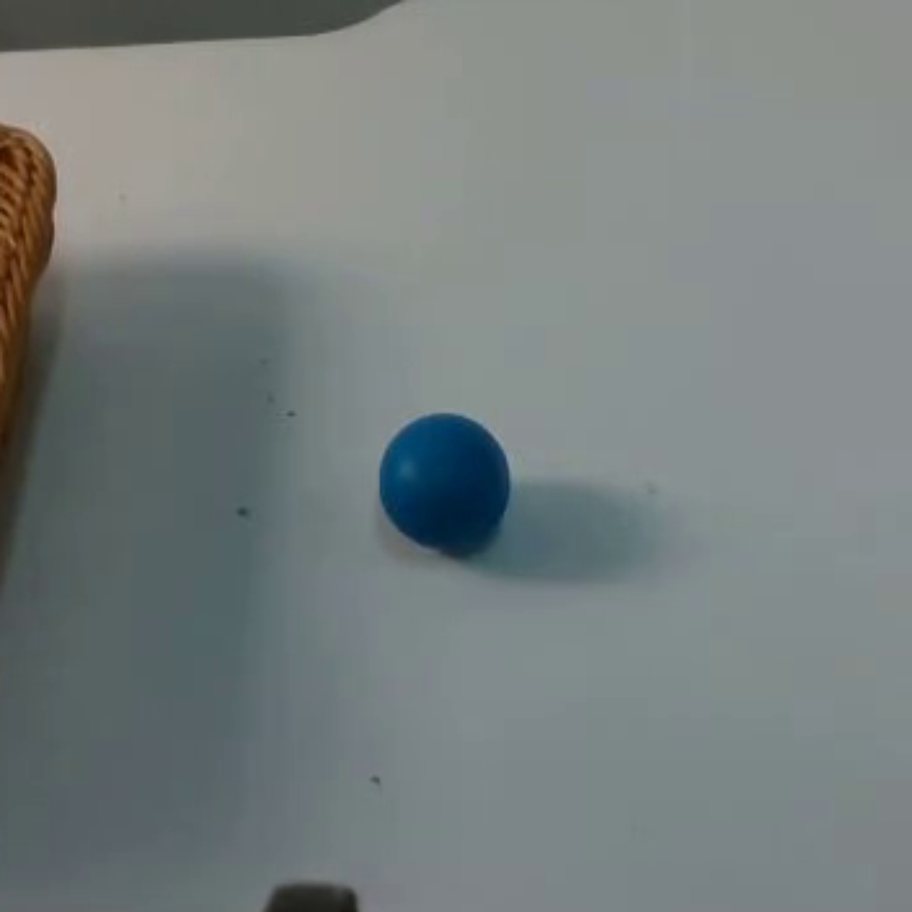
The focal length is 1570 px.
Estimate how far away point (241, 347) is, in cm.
56.3
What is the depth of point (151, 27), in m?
0.752
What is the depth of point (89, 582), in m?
0.494
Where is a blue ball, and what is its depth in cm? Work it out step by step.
Location: (448, 481)
Edge pixels: (424, 543), (466, 416)
Apparent size = √((466 - 424)² + (543 - 416)²) = 134 px
True size ≈ 4.1 cm
Depth = focal length × true size / apparent size = 1570 × 4.1 / 134 = 48.0 cm
